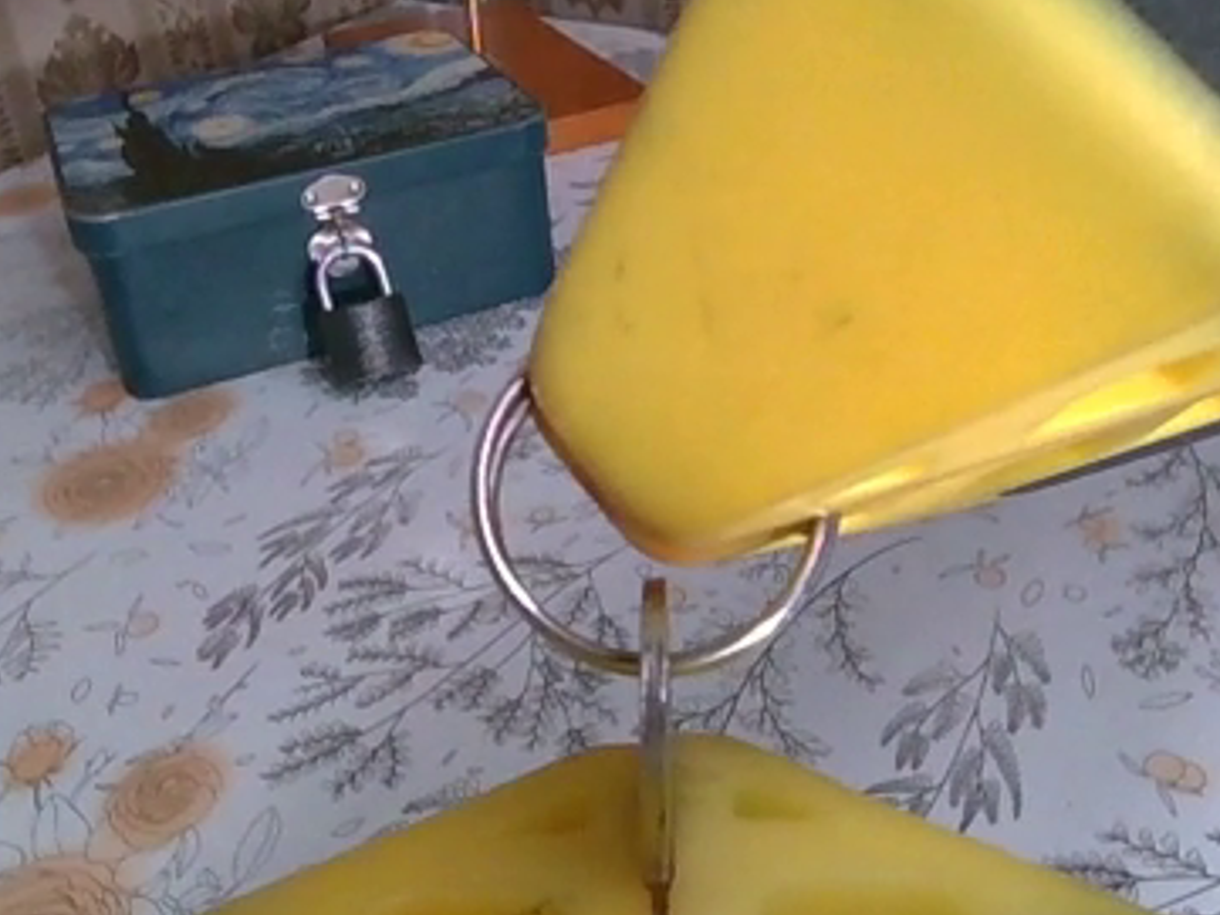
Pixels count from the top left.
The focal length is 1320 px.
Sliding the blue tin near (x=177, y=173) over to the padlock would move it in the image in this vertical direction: down.
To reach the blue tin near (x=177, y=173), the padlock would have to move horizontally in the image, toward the left.
